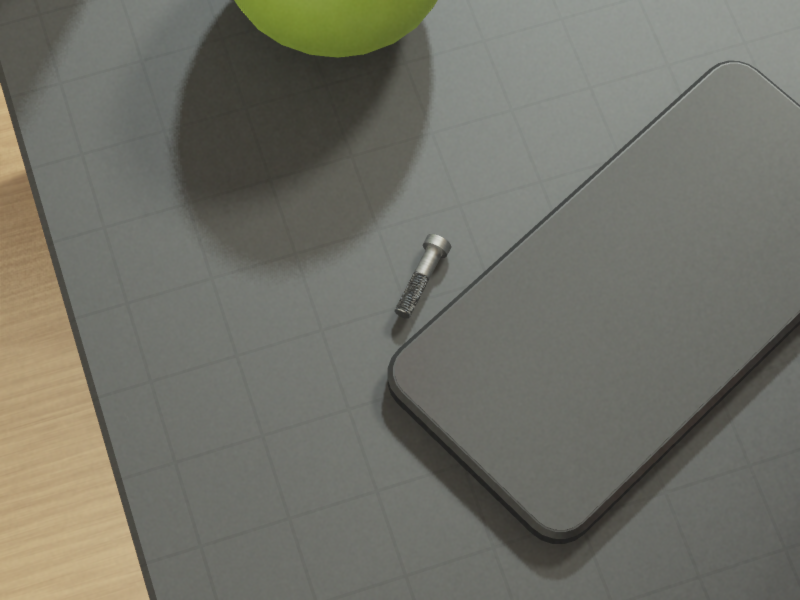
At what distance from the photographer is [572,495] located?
0.533 m

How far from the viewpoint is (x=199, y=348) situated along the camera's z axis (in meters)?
0.557

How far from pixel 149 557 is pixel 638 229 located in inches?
6.54

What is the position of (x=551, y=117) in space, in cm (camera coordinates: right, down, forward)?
(4.5, -5.4, 58.8)

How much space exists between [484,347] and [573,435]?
3.5 centimetres

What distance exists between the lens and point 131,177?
57.8cm

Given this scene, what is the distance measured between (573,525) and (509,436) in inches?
1.19

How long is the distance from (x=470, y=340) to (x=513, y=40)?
103 millimetres

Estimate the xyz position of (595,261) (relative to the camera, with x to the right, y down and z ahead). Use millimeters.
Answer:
(56, -11, 560)

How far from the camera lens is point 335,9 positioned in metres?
0.549

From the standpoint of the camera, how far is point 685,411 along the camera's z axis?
0.543 metres

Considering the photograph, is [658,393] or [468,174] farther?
[468,174]

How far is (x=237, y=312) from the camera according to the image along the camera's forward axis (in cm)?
56.1

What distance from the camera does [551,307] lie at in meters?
0.554

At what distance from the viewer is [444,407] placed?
0.542 m

